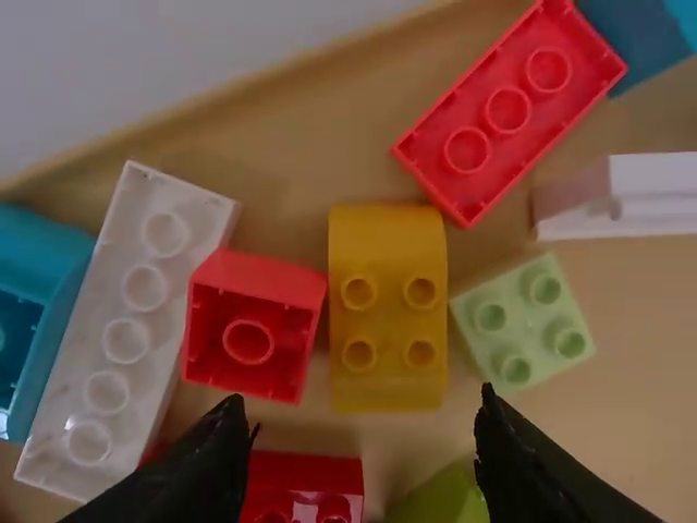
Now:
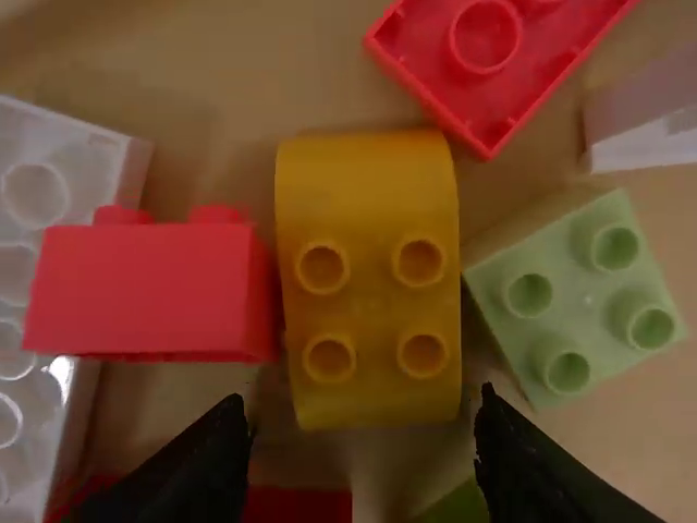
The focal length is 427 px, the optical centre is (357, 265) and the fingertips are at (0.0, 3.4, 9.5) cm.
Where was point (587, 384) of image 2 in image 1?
[529, 379]
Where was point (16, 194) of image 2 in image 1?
[151, 233]
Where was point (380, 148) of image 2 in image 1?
[397, 217]
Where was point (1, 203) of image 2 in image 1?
[138, 238]
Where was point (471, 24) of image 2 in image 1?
[458, 143]
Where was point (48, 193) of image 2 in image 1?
[171, 233]
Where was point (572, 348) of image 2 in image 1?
[519, 355]
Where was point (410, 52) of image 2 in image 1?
[419, 158]
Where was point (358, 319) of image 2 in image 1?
[380, 328]
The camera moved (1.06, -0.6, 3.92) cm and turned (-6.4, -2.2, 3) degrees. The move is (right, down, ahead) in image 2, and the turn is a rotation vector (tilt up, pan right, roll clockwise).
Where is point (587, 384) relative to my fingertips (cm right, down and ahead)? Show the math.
Same point in image 1: (529, 379)
Lens distortion: small
With the camera's turn undone = (529, 379) rotated by (6.4, 2.2, -3) degrees = (549, 321)
Shift in y = 321 - 384 = -63 px
Pixels from centre = 321 - 265 = 56 px
Depth = (focal length × move down - pixels from centre × move ahead) / shift = (427 × (-0.6) - 56 × 3.92) / (-63) = (-256.2 - 219.52) / (-63) = -475.72 / (-63) = 7.6 cm
Right of the camera = (x - centre x) × depth / focal length = (587 - 357) × 7.6 / 427 = 4.1 cm
Down from the camera = (y - centre y) × depth / focal length = (384 - 265) × 7.6 / 427 = 2.1 cm
From the fingertips = (right, down, depth) - fingertips = (4.1, 2.1, 7.6) - (0.0, 3.4, 9.5) = (4.1, -1.3, -1.9) cm
Between the fingers? no
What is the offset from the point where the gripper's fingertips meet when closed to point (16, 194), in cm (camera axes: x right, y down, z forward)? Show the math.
Same point in image 1: (151, 233)
Lens distortion: small
With the camera's turn undone = (151, 233) rotated by (6.4, 2.2, -3) degrees = (166, 196)
Shift in x = 166 - 16 = 150 px
Pixels from centre = 166 - 357 = -191 px
Depth = (focal length × move right - pixels from centre × move ahead) / shift = (427 × 1.06 - (-191) × 3.92) / 150 = (452.62 - (-748.72)) / 150 = 1201.34 / 150 = 8.0 cm
Right of the camera = (x - centre x) × depth / focal length = (16 - 357) × 8.0 / 427 = -6.4 cm
Down from the camera = (y - centre y) × depth / focal length = (194 - 265) × 8.0 / 427 = -1.3 cm
From the fingertips = (right, down, depth) - fingertips = (-6.4, -1.3, 8.0) - (0.0, 3.4, 9.5) = (-6.4, -4.7, -1.5) cm
Between the fingers? no
